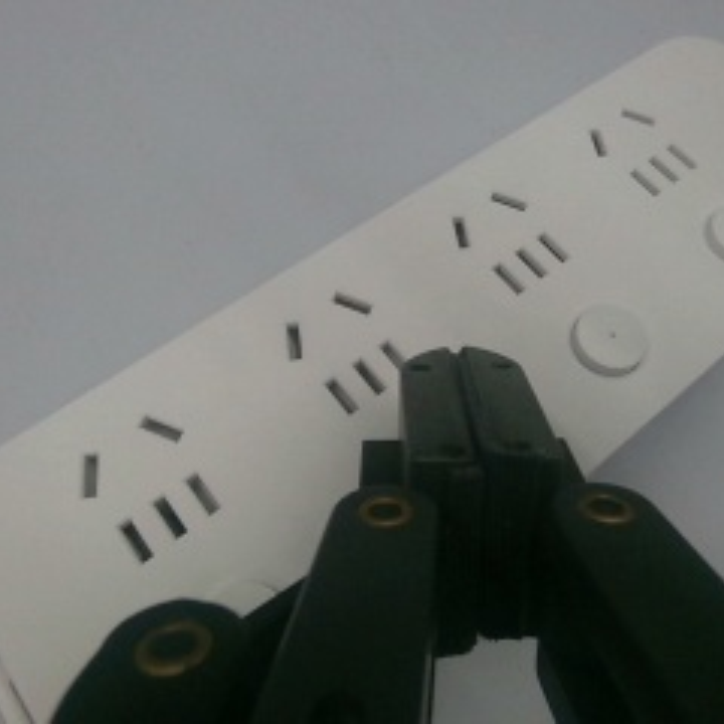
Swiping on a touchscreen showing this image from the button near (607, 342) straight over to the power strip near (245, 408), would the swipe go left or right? Left.
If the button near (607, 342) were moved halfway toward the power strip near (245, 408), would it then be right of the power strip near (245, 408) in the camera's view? Yes.
